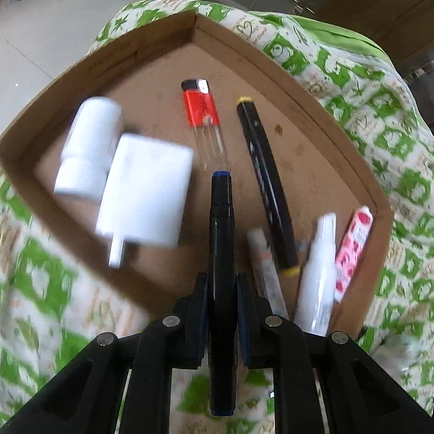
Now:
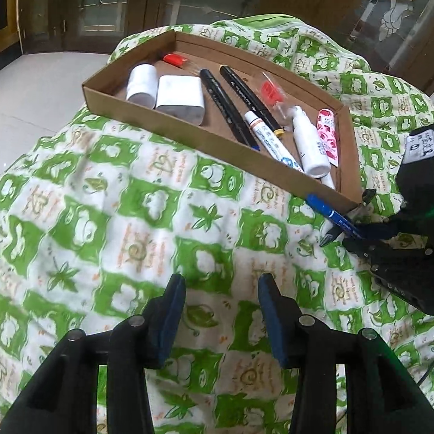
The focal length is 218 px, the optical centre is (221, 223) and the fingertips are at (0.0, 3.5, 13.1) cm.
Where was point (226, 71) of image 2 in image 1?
[248, 115]
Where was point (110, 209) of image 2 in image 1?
[46, 370]
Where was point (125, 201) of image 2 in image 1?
[60, 362]
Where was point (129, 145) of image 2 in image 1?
[60, 272]
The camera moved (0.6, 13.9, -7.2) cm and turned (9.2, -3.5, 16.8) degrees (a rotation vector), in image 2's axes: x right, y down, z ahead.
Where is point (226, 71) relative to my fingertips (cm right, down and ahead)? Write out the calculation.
In image 1: (248, 115)
Lens distortion: too large to triangulate
Depth ≈ 24.1 cm
Right of the camera ≈ 0.8 cm
Down from the camera ≈ -20.5 cm
From the fingertips = (right, down, depth) - fingertips = (0.8, -20.5, 24.1) - (0.0, 3.5, 13.1) = (0.8, -24.0, 11.0) cm
If I closed now, would that point be between the fingertips? no
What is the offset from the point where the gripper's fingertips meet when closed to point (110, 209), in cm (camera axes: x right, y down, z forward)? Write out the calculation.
In image 1: (46, 370)
Lens distortion: too large to triangulate
Depth ≈ 13.9 cm
Right of the camera ≈ -7.8 cm
Down from the camera ≈ -1.0 cm
From the fingertips = (right, down, depth) - fingertips = (-7.8, -1.0, 13.9) - (0.0, 3.5, 13.1) = (-7.8, -4.5, 0.8) cm
If I closed now, would that point be between the fingertips? no
